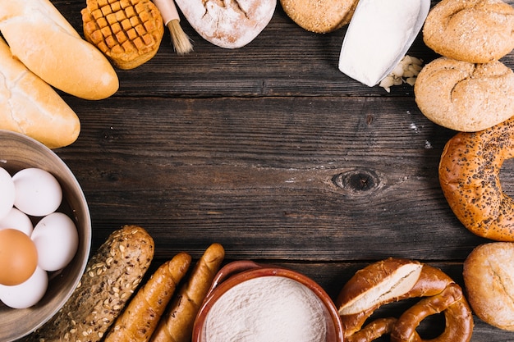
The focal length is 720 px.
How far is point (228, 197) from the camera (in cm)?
78.7
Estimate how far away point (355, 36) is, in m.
0.752
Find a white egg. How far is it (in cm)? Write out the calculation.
Position in the image: (55, 241)
Edge pixels: (52, 270), (57, 212)
Span in pixels = √((57 - 52)² + (270 - 212)²) = 58 px
True span ≈ 5.5 cm
Distance = focal length × true span / span in pixels = 720 × 5.5 / 58 = 68.3 cm
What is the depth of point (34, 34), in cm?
70.4
